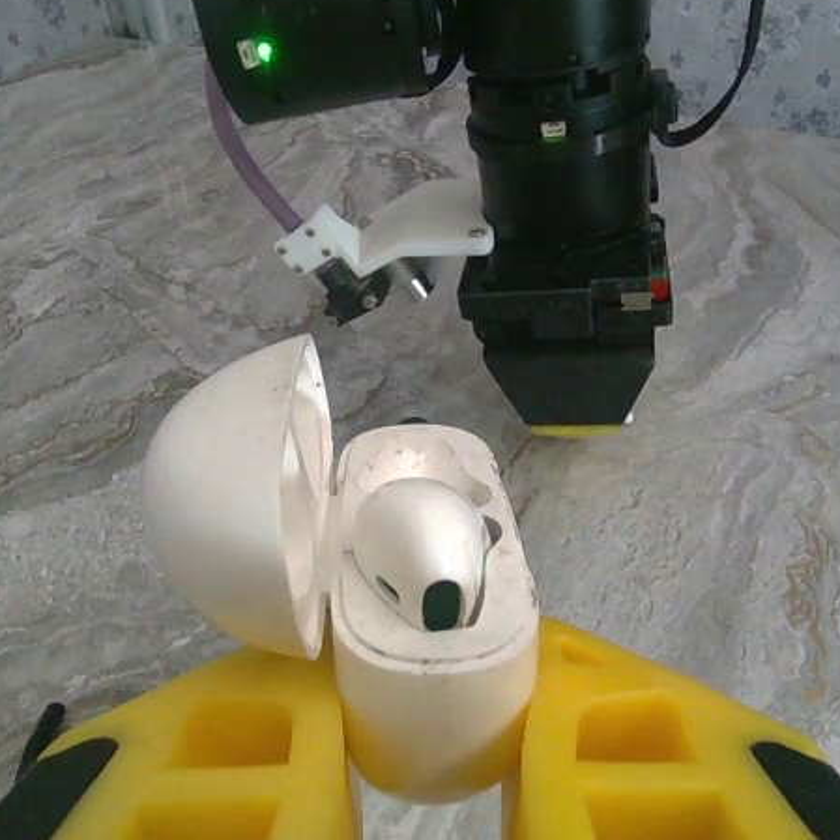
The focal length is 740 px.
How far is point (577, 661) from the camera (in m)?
0.076
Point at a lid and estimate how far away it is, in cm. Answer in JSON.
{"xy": [238, 461], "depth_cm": 6.4}
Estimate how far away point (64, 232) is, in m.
0.436
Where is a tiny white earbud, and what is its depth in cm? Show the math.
Location: (421, 539)
Edges: (408, 622), (430, 479)
Span in the image = sqrt((430 - 408)^2 + (622 - 479)^2) = 145 px
Physical span ≈ 1.3 cm
Depth = focal length * physical span / span in the image = 740 * 1.3 / 145 = 6.6 cm
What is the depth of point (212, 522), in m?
0.062
